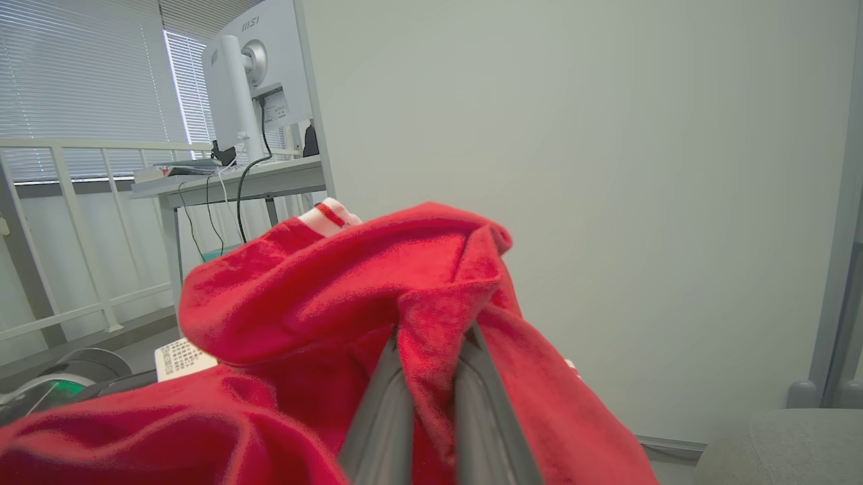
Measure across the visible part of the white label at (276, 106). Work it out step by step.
True size ≈ 10.6 cm
Endpoints: (276, 92), (276, 128)
Size in pixels = 128 − 92 = 36 px
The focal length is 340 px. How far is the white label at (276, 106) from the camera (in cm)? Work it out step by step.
Distance = focal length × true size ÷ size in pixels = 340 × 10.6 ÷ 36 = 100.1 cm
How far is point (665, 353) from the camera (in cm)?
62.4
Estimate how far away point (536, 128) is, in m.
0.627
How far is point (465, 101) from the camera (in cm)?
66.3
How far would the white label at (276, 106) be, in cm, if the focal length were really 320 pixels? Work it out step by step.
Distance = focal length × true size ÷ size in pixels = 320 × 10.6 ÷ 36 = 94.2 cm
